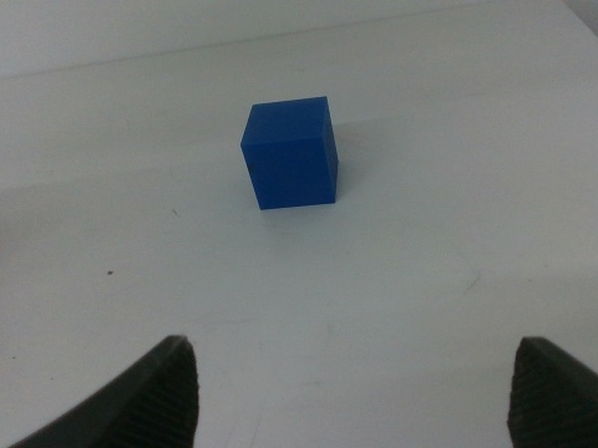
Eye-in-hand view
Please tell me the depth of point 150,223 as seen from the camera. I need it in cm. 38.2 cm.
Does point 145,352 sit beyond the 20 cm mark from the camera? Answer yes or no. Yes.
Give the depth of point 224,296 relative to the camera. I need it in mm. 313 mm.
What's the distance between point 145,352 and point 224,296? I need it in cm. 5.0 cm.
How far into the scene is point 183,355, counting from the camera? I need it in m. 0.108 m.
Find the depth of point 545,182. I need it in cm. 33.6 cm.
